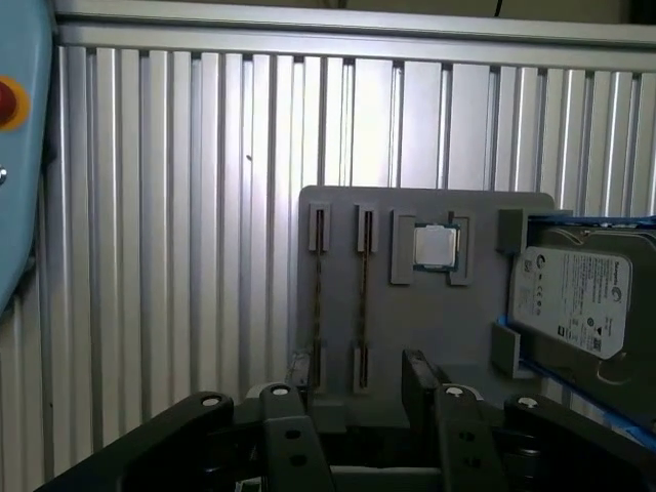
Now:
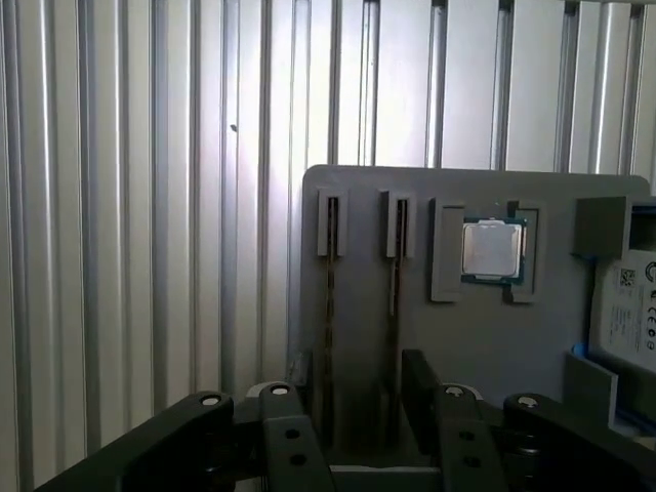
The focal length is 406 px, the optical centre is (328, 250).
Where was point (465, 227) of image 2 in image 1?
[416, 230]
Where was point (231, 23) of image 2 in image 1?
[246, 81]
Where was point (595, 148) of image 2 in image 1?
[514, 171]
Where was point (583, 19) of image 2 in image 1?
[503, 79]
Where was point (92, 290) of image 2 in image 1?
[145, 275]
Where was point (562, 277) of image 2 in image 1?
[488, 266]
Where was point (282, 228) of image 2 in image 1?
[284, 230]
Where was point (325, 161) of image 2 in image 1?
[315, 181]
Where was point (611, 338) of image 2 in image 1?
[519, 310]
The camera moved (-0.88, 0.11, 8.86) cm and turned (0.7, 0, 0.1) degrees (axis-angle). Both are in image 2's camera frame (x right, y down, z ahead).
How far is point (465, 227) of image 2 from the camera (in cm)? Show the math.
In image 1: (416, 230)
Lens distortion: small
Corrected for the turn = (416, 230) rotated by (-0.7, 0, -0.1) degrees = (416, 235)
Disparity in x = 416 - 465 = -49 px
Pixels from centre = 416 - 328 = 88 px
Depth = (focal length × move right - pixels from centre × move ahead) / disparity = (406 × (-0.88) - 88 × 8.86) / (-49) = (-357.28 - 779.68) / (-49) = -1136.96 / (-49) = 23.2 cm
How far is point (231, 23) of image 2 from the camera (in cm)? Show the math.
In image 1: (246, 81)
Lens distortion: small
Corrected for the turn = (246, 81) rotated by (-0.7, 0, -0.1) degrees = (246, 87)
Disparity in y = 87 - 23 = 64 px
Pixels from centre = 87 - 250 = -163 px
Depth = (focal length × move down - pixels from centre × move ahead) / disparity = (406 × 0.11 - (-163) × 8.86) / 64 = (44.66 - (-1444.18)) / 64 = 1488.84 / 64 = 23.3 cm
